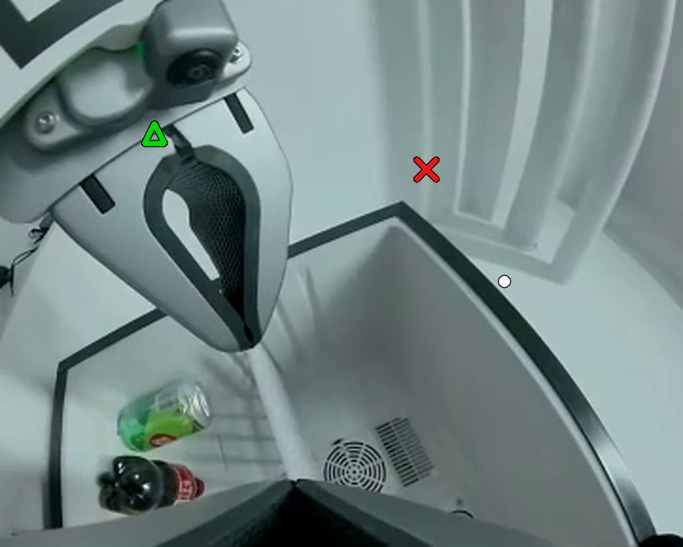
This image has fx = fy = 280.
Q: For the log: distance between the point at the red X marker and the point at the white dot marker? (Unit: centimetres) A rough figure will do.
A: Approx. 47 cm.
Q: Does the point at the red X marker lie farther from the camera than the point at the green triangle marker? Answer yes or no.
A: Yes.
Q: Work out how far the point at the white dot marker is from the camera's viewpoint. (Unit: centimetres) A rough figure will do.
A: Approx. 95 cm.
